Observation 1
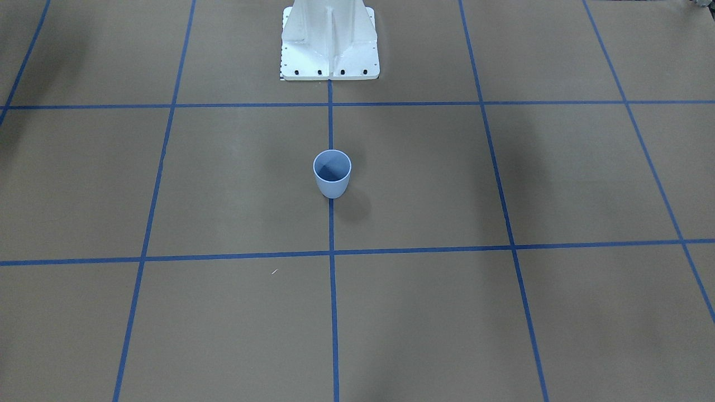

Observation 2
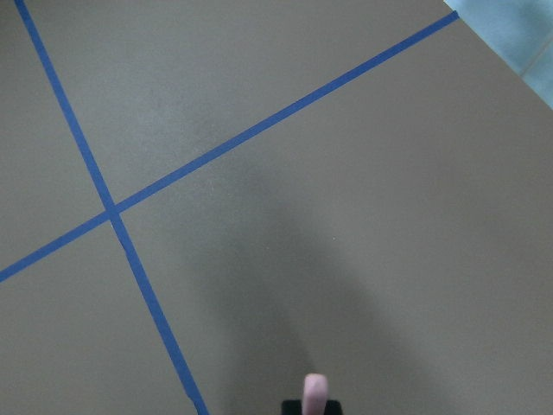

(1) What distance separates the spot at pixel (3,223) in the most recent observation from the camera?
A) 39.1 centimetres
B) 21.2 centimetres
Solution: A
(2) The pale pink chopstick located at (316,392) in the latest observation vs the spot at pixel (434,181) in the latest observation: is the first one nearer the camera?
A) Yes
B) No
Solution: A
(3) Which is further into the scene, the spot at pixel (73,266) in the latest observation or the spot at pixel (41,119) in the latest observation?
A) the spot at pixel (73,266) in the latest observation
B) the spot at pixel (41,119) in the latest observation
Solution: B
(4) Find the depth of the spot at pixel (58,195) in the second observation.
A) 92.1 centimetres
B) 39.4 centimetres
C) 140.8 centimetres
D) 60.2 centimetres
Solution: B
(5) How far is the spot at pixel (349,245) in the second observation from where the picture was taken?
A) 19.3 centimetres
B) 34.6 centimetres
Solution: B
